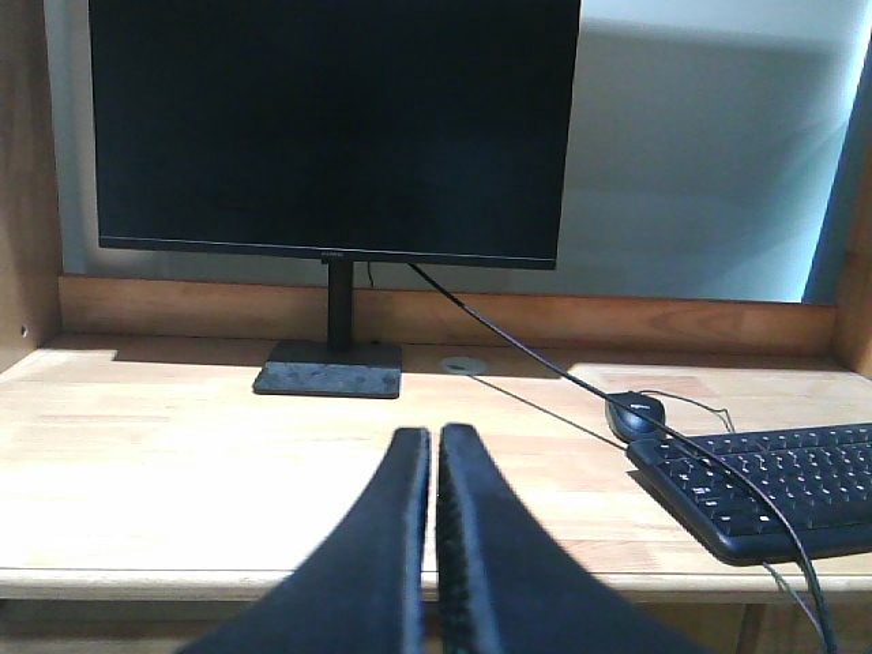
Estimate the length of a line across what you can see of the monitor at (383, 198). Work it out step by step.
Actual span ≈ 52.8 cm
Edge pixels: (97, 198), (562, 198)
Span in the image = 562 - 97 = 465 px
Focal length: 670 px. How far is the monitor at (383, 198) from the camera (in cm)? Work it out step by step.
Distance from the camera = focal length · actual span / span in the image = 670 · 52.8 / 465 = 76.1 cm
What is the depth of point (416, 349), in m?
0.952
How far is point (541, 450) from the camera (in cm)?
69.6
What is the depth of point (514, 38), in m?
0.748
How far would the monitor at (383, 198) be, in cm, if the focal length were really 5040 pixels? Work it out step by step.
Distance from the camera = focal length · actual span / span in the image = 5040 · 52.8 / 465 = 572.3 cm
